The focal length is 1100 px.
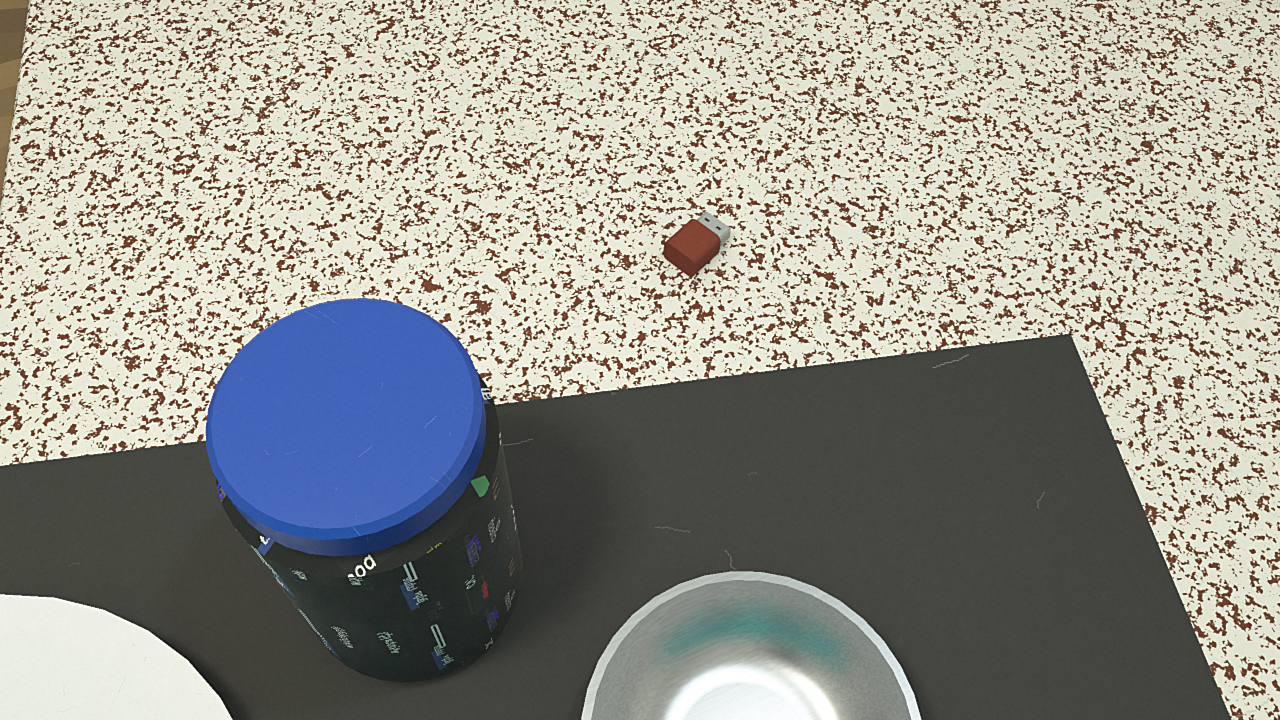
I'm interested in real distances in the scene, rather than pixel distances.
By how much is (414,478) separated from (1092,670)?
0.25 m

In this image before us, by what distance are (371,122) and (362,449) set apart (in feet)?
0.86

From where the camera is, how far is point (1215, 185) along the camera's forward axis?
49.2cm

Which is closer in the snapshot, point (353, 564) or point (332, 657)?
point (353, 564)

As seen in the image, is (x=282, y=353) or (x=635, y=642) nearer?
(x=282, y=353)

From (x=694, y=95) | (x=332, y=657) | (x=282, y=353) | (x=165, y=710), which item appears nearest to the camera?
(x=282, y=353)

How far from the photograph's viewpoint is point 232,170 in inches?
18.89

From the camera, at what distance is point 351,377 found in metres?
0.28

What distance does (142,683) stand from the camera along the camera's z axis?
13.82 inches

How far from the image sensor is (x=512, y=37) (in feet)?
1.73

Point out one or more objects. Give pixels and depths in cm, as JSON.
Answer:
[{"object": "jar", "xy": [371, 484], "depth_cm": 26.8}]

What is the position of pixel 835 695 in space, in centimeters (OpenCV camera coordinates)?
(6.4, 11.1, 36.4)

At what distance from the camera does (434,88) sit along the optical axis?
0.51m

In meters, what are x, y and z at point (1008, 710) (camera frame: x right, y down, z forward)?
(0.124, 0.118, 0.371)

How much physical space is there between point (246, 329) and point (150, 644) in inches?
5.28

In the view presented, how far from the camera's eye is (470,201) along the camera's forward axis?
47.5 cm

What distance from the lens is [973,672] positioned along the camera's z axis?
377mm

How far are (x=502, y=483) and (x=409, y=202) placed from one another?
0.666 ft
